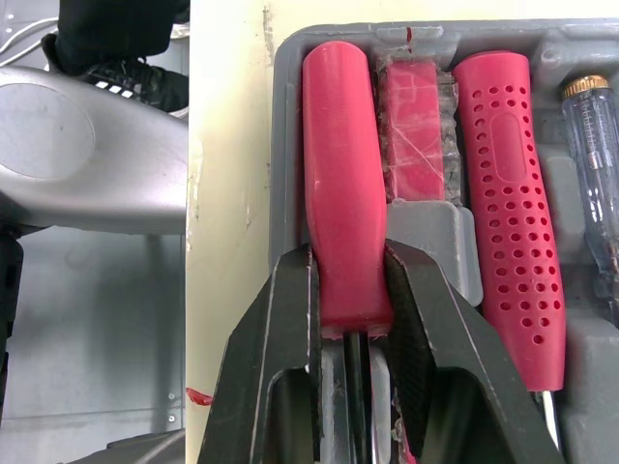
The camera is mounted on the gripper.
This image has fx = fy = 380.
Where along the depth axis is the smooth red handle at (344, 188), counting from the camera in millimetres?
91 mm or so.

In the real world, how wide is the smooth red handle at (344, 188) in millimetres?
20 mm or so.

